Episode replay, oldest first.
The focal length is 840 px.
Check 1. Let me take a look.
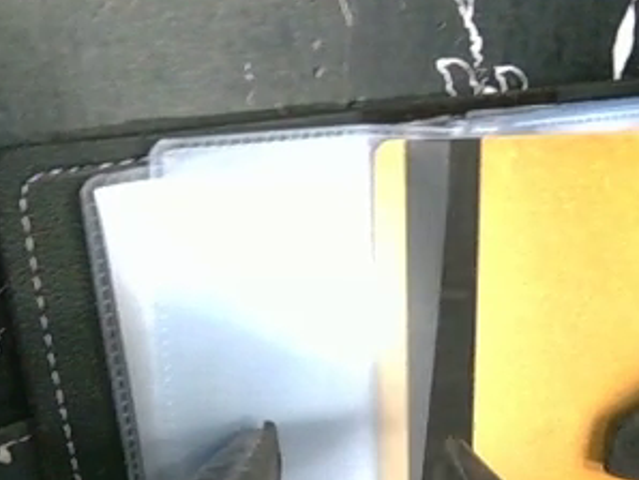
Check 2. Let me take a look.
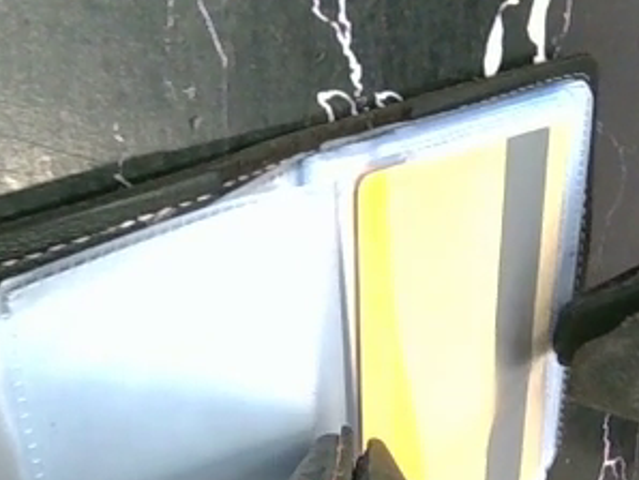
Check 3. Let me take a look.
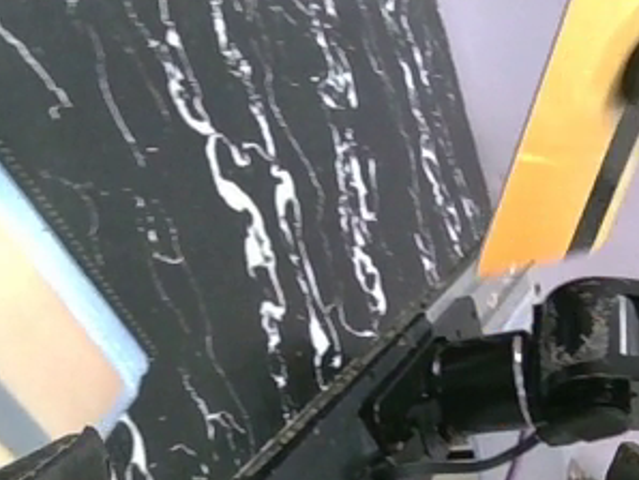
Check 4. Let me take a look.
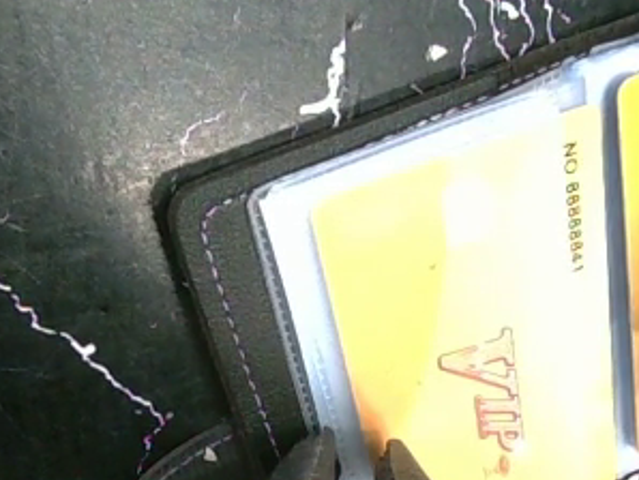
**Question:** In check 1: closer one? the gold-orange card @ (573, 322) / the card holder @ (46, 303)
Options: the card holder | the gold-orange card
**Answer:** the card holder

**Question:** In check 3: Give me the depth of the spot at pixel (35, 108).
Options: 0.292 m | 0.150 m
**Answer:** 0.292 m

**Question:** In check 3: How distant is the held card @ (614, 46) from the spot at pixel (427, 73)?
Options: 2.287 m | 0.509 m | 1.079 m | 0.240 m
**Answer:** 0.509 m

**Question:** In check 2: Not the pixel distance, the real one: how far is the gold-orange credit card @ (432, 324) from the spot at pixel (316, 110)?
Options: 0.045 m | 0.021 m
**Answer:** 0.045 m

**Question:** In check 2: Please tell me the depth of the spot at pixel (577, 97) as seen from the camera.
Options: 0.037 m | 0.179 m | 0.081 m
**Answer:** 0.179 m

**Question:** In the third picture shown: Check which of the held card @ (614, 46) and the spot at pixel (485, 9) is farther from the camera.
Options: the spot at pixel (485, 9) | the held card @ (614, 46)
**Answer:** the spot at pixel (485, 9)

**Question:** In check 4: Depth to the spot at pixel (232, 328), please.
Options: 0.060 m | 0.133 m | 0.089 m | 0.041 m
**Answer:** 0.133 m

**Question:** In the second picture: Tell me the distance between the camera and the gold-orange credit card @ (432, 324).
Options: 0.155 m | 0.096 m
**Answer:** 0.155 m

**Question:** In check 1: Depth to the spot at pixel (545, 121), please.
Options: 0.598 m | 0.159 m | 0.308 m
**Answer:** 0.159 m

